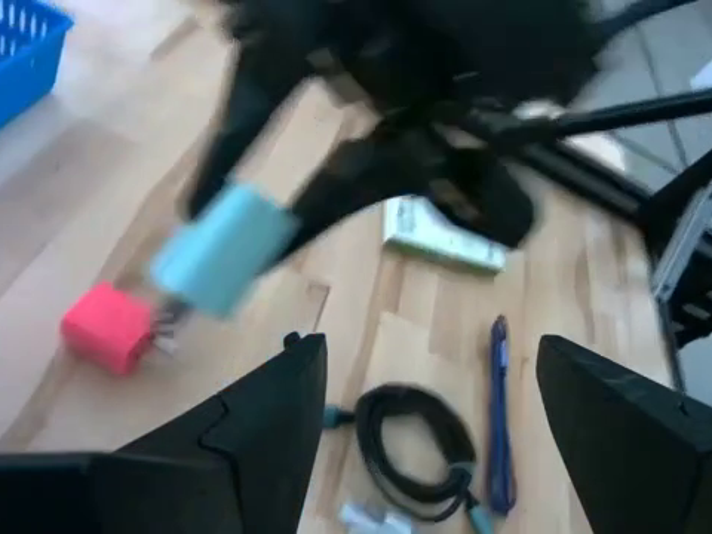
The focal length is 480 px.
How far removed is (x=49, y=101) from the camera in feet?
1.198

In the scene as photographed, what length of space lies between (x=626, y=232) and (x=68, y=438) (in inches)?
23.86

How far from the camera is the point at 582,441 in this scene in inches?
3.25

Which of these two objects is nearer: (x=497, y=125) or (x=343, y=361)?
(x=343, y=361)

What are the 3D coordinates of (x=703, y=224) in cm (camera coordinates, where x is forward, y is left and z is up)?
(52.5, -40.4, 4.9)

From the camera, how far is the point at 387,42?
0.157 meters

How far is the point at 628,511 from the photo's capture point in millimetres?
70

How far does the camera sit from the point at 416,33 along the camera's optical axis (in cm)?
15.7

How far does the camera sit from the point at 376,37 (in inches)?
6.22

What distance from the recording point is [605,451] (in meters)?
0.075

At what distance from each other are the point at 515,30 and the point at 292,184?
1.002ft

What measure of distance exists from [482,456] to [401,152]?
0.836 feet

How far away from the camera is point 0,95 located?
1.036 ft

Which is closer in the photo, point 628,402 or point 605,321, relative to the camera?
point 628,402

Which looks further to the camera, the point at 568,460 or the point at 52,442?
the point at 52,442

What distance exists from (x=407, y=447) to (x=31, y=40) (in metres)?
0.387

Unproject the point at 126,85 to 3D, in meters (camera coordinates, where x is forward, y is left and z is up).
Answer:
(0.403, 0.185, 0.147)

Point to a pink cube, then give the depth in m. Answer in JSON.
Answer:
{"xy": [107, 330], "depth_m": 0.261}
